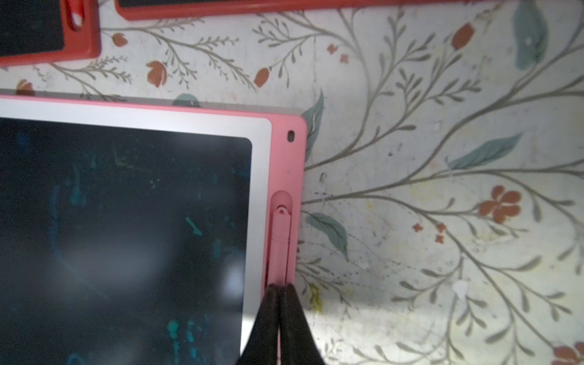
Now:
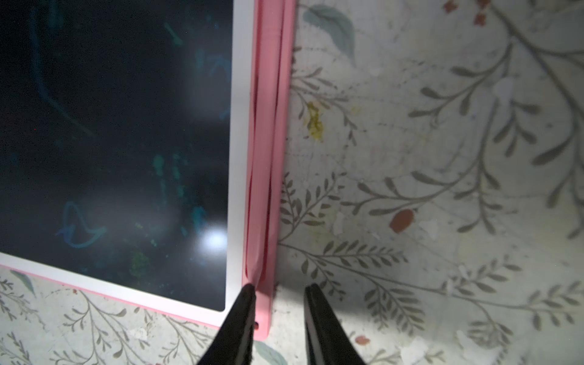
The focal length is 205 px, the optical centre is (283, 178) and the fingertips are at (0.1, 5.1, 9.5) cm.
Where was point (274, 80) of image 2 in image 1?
[282, 275]
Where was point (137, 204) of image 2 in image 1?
[148, 361]
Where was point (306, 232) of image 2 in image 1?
out of view
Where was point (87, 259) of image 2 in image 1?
out of view
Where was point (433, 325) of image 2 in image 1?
out of view
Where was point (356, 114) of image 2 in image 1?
[350, 295]
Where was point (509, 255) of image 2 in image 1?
out of view
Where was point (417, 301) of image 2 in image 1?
out of view
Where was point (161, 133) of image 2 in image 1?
[178, 303]
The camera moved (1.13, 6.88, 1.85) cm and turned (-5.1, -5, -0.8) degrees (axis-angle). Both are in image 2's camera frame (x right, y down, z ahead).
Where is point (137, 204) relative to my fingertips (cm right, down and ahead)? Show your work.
In image 1: (148, 361)
Lens distortion: small
Corrected for the turn = (148, 361) rotated by (5.1, 5, 0.8) degrees = (178, 321)
Disparity in y = 321 - 204 = 117 px
Pixels from centre = 321 - 178 = 143 px
Depth = (focal length * move down - pixels from centre * move ahead) / disparity = (205 * 6.88 - 143 * 1.85) / 117 = (1410.4 - 264.55) / 117 = 1145.85 / 117 = 9.8 cm
Right of the camera = (x - centre x) * depth / focal length = (137 - 283) * 9.8 / 205 = -7.0 cm
Down from the camera = (y - centre y) * depth / focal length = (204 - 178) * 9.8 / 205 = 1.2 cm
From the fingertips = (right, down, depth) - fingertips = (-7.0, 1.2, 9.8) - (0.1, 5.1, 9.5) = (-7.1, -3.9, 0.3) cm
Between the fingers? no
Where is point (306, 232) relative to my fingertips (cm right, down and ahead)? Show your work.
In image 1: out of view, so can't triangulate
Estimated depth ~ 9.6 cm
Right of the camera ~ 1.1 cm
Down from the camera ~ 2.3 cm
From the fingertips = (right, down, depth) - fingertips = (1.1, 2.3, 9.6) - (0.1, 5.1, 9.5) = (1.0, -2.8, 0.1) cm
Between the fingers? no
